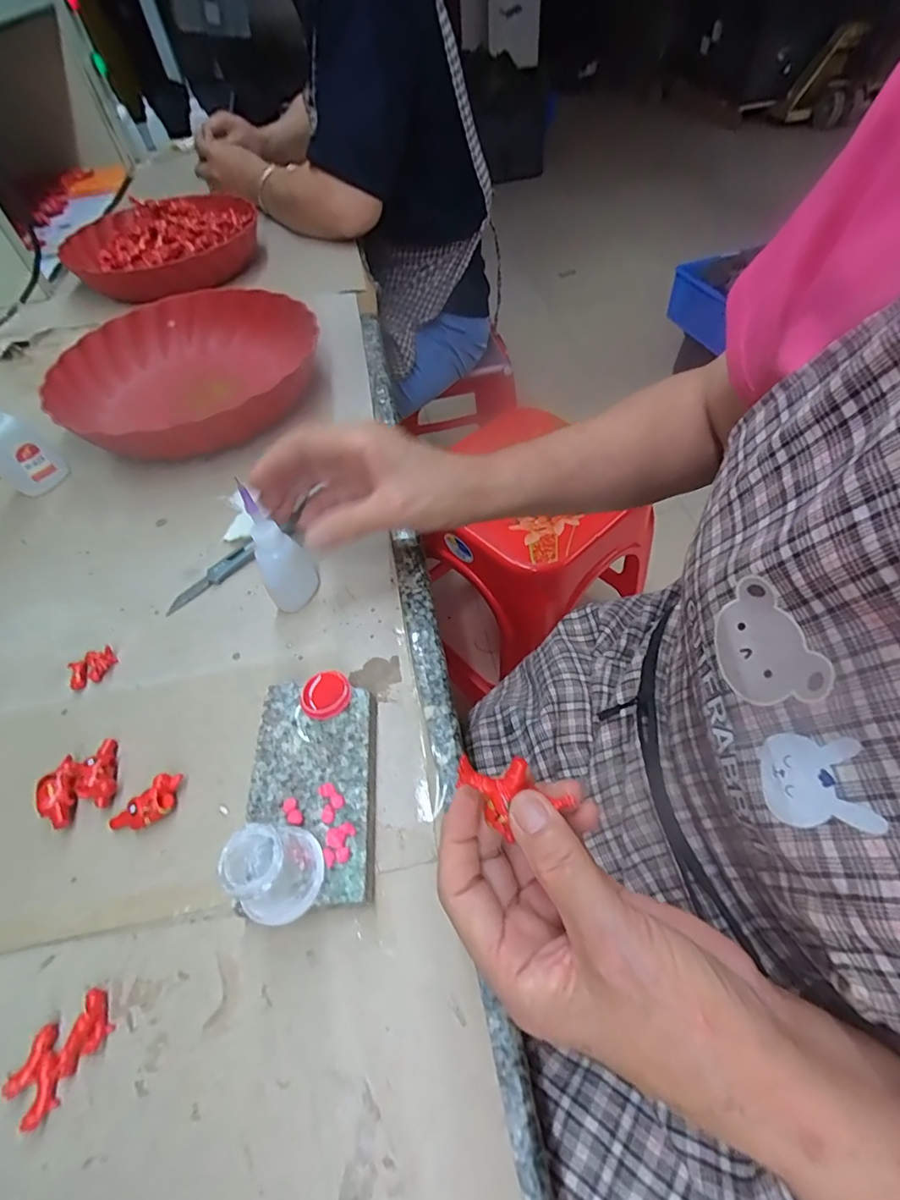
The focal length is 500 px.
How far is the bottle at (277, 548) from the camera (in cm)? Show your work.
Opposite edges: (241, 484), (288, 613)
Actual size ≈ 8.5 cm
Apparent size = √((288 − 241)² + (613 − 484)²) = 137 px
Distance = focal length × actual size ÷ apparent size = 500 × 8.5 ÷ 137 = 31.0 cm
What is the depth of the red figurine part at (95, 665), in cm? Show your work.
Opposite edges: (69, 680), (117, 656)
Actual size ≈ 3.4 cm
Apparent size = √((117 − 69)² + (680 − 656)²) = 54 px
Distance = focal length × actual size ÷ apparent size = 500 × 3.4 ÷ 54 = 31.5 cm
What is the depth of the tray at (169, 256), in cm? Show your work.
Opposite edges: (59, 259), (258, 242)
Actual size ≈ 25.5 cm
Apparent size = √((258 − 59)² + (259 − 242)²) = 200 px
Distance = focal length × actual size ÷ apparent size = 500 × 25.5 ÷ 200 = 63.8 cm
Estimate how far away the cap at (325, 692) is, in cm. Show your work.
Opposite edges: (299, 695), (352, 695)
Actual size ≈ 2.9 cm
Apparent size = 352 − 299 = 53 px
Distance = focal length × actual size ÷ apparent size = 500 × 2.9 ÷ 53 = 27.4 cm
